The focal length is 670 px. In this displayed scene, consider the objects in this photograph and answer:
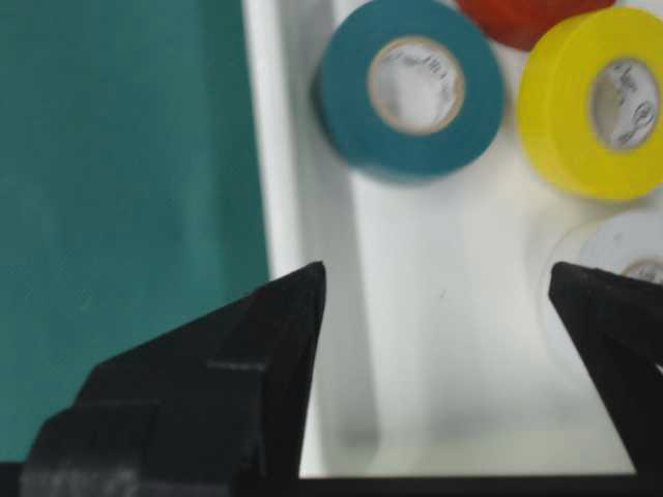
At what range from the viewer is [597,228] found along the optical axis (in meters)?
0.259

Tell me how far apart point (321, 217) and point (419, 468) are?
0.101 meters

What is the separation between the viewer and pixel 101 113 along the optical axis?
241 millimetres

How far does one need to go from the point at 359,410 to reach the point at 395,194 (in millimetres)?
84

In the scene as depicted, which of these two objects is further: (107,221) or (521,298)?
(521,298)

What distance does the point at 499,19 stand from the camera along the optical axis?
26.1cm

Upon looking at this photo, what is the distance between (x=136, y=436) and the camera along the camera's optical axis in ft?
0.241

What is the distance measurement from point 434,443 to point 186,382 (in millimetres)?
188

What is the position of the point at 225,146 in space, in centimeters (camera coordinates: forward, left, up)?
(25.1, 3.8, 4.2)

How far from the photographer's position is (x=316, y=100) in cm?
25.6

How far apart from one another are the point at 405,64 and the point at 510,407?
14.0 centimetres

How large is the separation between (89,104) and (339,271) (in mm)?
109

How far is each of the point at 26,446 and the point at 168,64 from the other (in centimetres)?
14.3

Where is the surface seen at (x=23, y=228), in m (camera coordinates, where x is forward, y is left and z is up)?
(0.232, 0.105, 0.010)

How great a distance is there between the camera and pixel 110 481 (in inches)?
2.69

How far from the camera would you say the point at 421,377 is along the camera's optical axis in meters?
0.256

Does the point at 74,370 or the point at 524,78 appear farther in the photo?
the point at 524,78

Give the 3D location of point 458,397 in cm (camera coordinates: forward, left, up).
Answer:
(25.9, -5.0, -5.3)

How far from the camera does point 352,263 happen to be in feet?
0.838

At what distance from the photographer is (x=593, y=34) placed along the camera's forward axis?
0.246 meters
